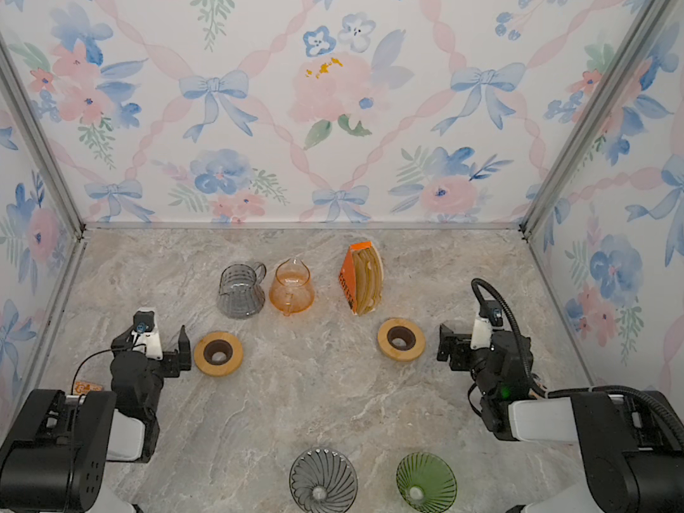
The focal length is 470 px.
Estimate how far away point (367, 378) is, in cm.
97.4
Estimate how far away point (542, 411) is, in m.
0.632
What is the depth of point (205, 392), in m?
0.947
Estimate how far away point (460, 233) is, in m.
1.239
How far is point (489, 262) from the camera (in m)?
1.182
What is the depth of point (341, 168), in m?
1.166
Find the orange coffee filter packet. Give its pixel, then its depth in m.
(361, 272), 1.050 m
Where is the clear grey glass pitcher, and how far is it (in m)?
(240, 295), 1.005 m
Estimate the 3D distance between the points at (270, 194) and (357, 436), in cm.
62.9
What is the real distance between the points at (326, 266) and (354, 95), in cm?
39.6
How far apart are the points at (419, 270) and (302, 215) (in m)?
0.336
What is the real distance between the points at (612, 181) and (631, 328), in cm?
30.9
